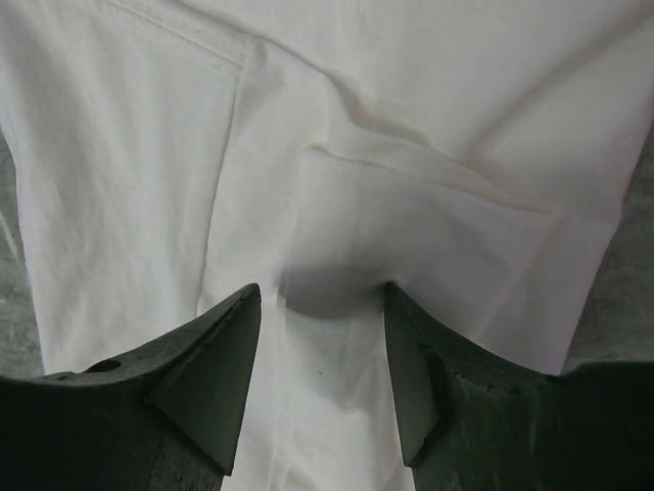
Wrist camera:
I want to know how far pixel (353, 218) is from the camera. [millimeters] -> 140 millimeters
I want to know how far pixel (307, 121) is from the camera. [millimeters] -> 140 millimeters
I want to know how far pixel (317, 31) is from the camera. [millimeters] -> 129 millimeters
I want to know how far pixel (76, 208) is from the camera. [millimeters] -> 183 millimeters
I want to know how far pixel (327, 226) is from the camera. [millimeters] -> 144 millimeters
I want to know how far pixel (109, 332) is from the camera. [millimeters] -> 197 millimeters
